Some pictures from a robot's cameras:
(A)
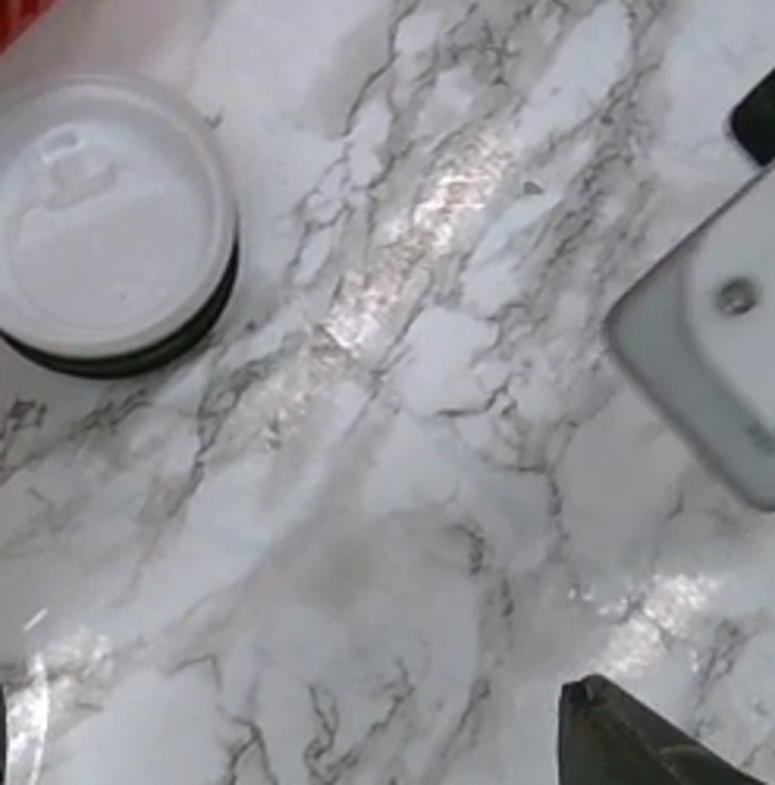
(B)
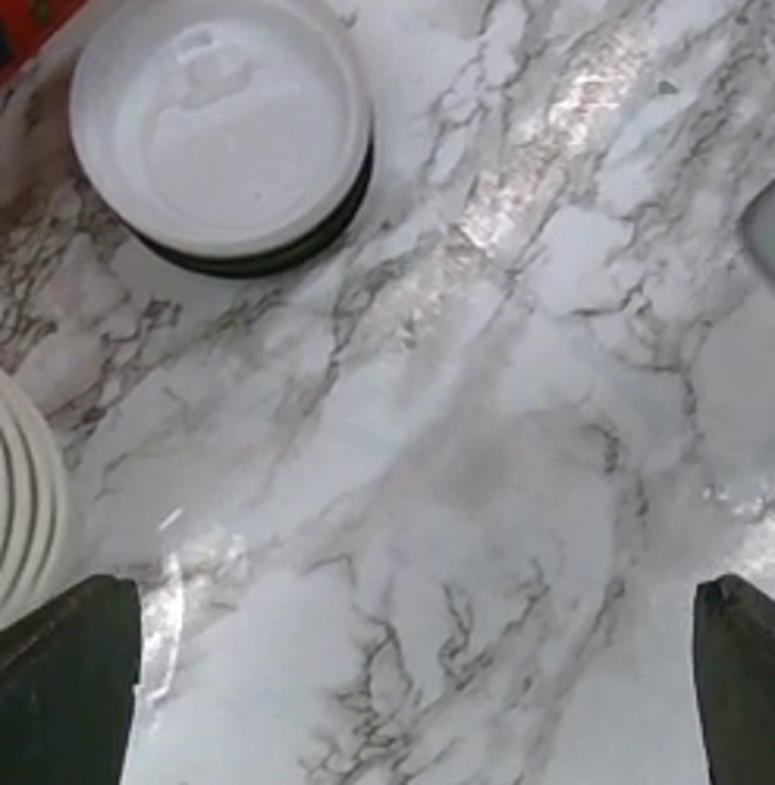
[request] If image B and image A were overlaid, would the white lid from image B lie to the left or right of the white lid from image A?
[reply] right
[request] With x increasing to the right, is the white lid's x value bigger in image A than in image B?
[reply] no
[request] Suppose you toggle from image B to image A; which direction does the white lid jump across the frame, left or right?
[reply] left
